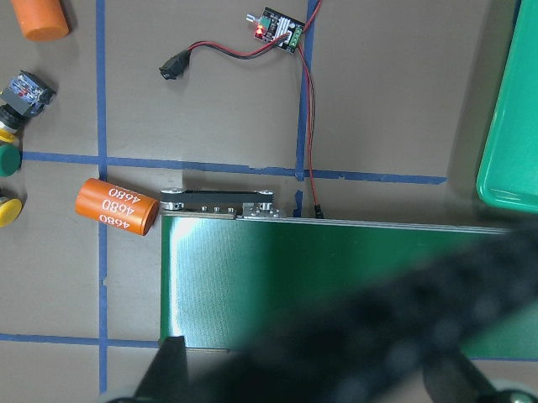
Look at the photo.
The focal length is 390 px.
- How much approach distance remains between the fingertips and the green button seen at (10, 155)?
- Only counting the approach direction, the green button seen at (10, 155) is forward of the fingertip plane by 29.9 centimeters.
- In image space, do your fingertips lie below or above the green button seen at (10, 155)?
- In the image, the fingertips are below the green button seen at (10, 155).
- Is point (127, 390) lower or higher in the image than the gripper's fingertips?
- Point (127, 390) is lower in the image.
